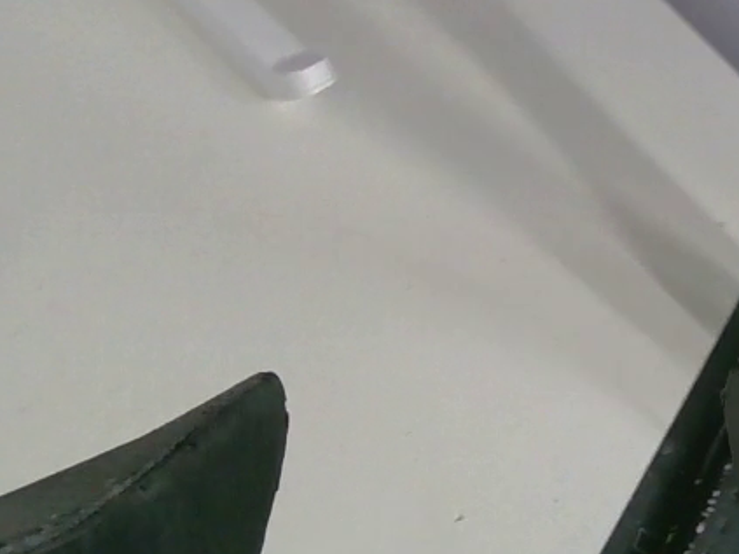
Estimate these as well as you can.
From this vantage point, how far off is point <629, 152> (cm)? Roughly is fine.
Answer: 53
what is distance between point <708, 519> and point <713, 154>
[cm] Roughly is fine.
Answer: 31
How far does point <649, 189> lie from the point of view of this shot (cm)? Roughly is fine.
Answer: 51
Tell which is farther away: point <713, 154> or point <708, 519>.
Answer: point <713, 154>
